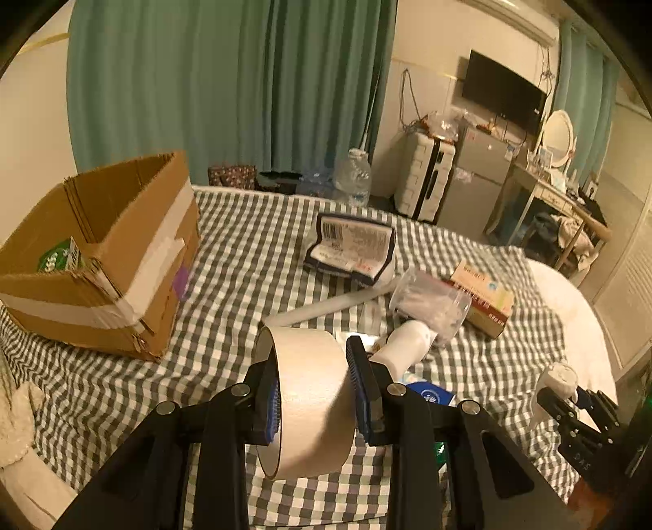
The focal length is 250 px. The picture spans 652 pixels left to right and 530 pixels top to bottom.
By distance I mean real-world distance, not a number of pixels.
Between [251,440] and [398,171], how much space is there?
1.994 m

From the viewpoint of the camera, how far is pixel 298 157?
1.906 m

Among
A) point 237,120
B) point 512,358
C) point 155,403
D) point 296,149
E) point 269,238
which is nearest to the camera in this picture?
point 155,403

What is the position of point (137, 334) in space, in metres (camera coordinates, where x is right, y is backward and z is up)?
(-0.158, -0.177, -0.049)

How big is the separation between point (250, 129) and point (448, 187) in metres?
1.455

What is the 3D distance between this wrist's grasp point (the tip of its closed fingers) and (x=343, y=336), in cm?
13.9

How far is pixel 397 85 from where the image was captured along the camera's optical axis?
1304mm

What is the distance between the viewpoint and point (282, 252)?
13.87 inches

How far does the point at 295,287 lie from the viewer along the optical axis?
0.309 m

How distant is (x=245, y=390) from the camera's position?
3.04 inches

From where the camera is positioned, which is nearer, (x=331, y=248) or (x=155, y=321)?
(x=155, y=321)

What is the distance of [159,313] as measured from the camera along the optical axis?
20.7 centimetres

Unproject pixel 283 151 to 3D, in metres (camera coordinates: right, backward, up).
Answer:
(-0.268, -1.868, 1.059)

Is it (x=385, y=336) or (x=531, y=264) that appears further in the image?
(x=531, y=264)

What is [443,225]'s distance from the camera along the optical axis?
61.62 inches

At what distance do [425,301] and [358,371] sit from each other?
20.1 cm

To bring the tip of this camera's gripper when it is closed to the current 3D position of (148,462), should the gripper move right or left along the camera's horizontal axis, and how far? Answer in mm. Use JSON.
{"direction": "left", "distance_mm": 47}

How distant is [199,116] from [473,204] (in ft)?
5.729

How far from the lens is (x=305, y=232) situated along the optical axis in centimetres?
37.8

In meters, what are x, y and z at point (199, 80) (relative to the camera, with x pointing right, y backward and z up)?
(-0.593, -0.861, 1.002)

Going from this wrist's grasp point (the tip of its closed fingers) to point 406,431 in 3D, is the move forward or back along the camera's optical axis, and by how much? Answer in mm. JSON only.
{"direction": "back", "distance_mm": 73}

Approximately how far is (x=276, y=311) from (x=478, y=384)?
256mm

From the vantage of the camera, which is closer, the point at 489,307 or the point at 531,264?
the point at 489,307

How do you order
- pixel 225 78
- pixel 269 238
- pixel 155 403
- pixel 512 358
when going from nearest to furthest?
pixel 155 403
pixel 512 358
pixel 269 238
pixel 225 78

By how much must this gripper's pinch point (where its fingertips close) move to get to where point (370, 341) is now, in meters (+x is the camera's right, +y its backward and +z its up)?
(0.059, -0.132, -0.033)

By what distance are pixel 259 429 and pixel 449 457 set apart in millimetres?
61

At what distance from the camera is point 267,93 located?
149.4 cm
